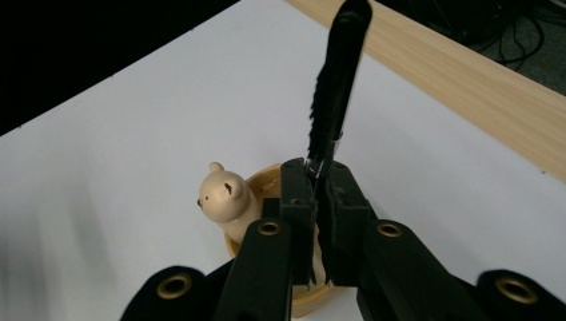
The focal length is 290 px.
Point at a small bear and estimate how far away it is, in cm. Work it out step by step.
Pixel: (227, 202)
Opposite edges: (210, 219), (245, 182)
Span in pixels = √((245 − 210)² + (219 − 182)²) = 51 px
True span ≈ 2.6 cm
Distance from the camera = focal length × true span ÷ span in pixels = 290 × 2.6 ÷ 51 = 14.8 cm
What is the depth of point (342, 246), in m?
0.078
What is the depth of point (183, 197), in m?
0.265
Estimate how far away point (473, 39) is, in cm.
107.3
